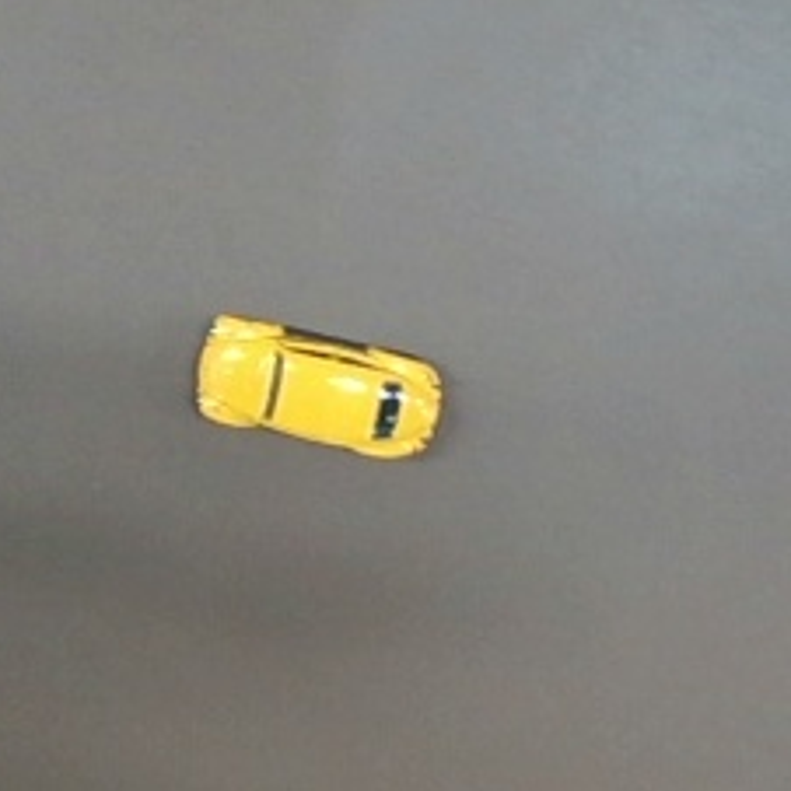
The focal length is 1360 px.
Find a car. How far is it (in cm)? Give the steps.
Pixel: (316, 383)
Opposite edges: (196, 362), (439, 416)
Size in pixels = √((439 - 196)² + (416 - 362)²) = 249 px
Physical size ≈ 10.6 cm
Depth = focal length × physical size / size in pixels = 1360 × 10.6 / 249 = 57.9 cm
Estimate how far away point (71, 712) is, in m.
0.656
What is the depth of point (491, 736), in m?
0.646
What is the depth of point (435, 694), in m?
0.644
